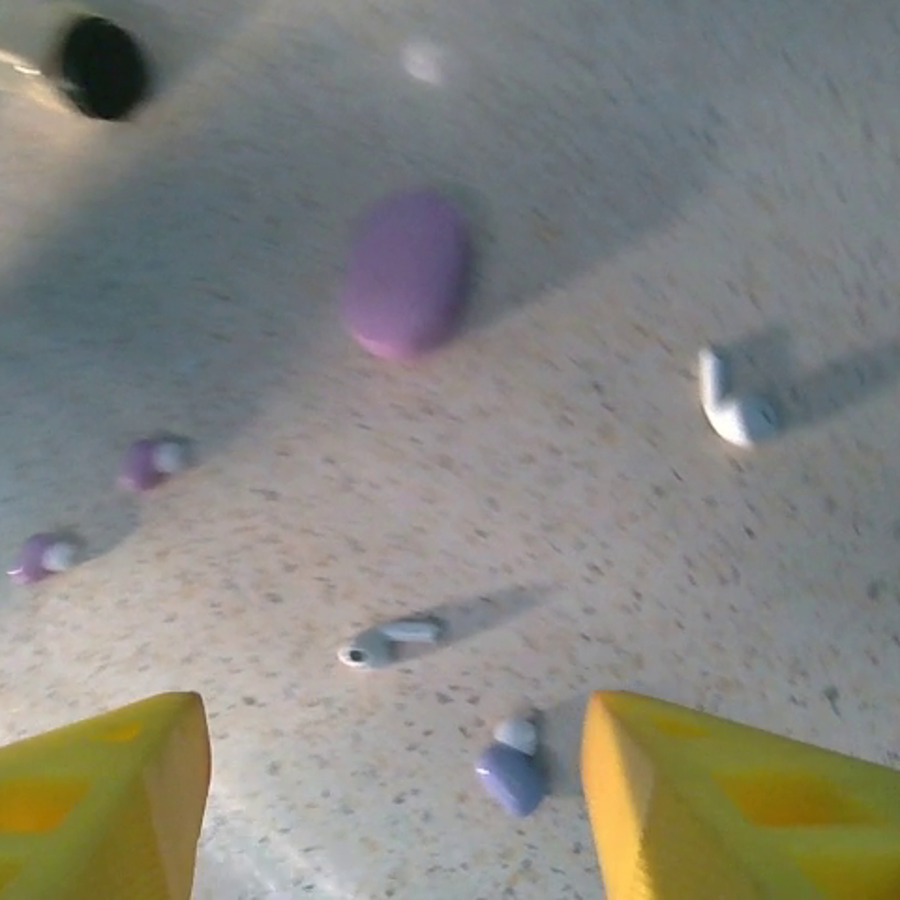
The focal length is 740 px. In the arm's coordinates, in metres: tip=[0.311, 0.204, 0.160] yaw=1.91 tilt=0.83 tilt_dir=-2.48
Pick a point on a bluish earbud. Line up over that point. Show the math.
Bluish earbud: pixel (509, 767)
Where the gripper would land: (547, 709)
Offset right in the image: about -0.011 m
Offset up in the image: about -0.016 m
Image right, in the arm's axes = (cos(yaw), sin(yaw)) = (cos(1.91), sin(1.91)) = (-0.333, 0.943)
Image up, in the arm's axes = (-sin(yaw), cos(yaw)) = (-0.943, -0.333)
Move = offset right * image right + offset up * image up = -0.011 * (-0.333, 0.943) + (-0.016) * (-0.943, -0.333) = (0.019, -0.005) m
Goal = tip + move = (0.311, 0.204) + (0.019, -0.005) = (0.330, 0.199) m
Distance to move = sqrt(0.019^2 + (-0.005)^2) = 0.01965 m
Lined up before moving (within 0.02 m)? 0.01965 < 0.02, so yes
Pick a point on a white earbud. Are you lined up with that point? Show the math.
White earbud: pixel (732, 404)
Where the gripper would land: (547, 709)
Offset right in the image: about 0.063 m
Offset up in the image: about 0.087 m
Image right, in the arm's axes = (cos(yaw), sin(yaw)) = (cos(1.91), sin(1.91)) = (-0.333, 0.943)
Image up, in the arm's axes = (-sin(yaw), cos(yaw)) = (-0.943, -0.333)
Move = offset right * image right + offset up * image up = 0.063 * (-0.333, 0.943) + 0.087 * (-0.943, -0.333) = (-0.103, 0.030) m
Goal = tip + move = (0.311, 0.204) + (-0.103, 0.030) = (0.208, 0.234) m
Distance to move = sqrt((-0.103)^2 + 0.030^2) = 0.107 m
Lined up (within 0.02 m)? 0.107 >= 0.02, so no
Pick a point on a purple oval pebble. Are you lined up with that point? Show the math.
Purple oval pebble: pixel (404, 272)
Where the gripper would land: (547, 709)
Offset right in the image: about -0.035 m
Offset up in the image: about 0.142 m
Image right, in the arm's axes = (cos(yaw), sin(yaw)) = (cos(1.91), sin(1.91)) = (-0.333, 0.943)
Image up, in the arm's axes = (-sin(yaw), cos(yaw)) = (-0.943, -0.333)
Move = offset right * image right + offset up * image up = -0.035 * (-0.333, 0.943) + 0.142 * (-0.943, -0.333) = (-0.122, -0.080) m
Goal = tip + move = (0.311, 0.204) + (-0.122, -0.080) = (0.189, 0.124) m
Distance to move = sqrt((-0.122)^2 + (-0.080)^2) = 0.146 m
Lined up (within 0.02 m)? 0.146 >= 0.02, so no
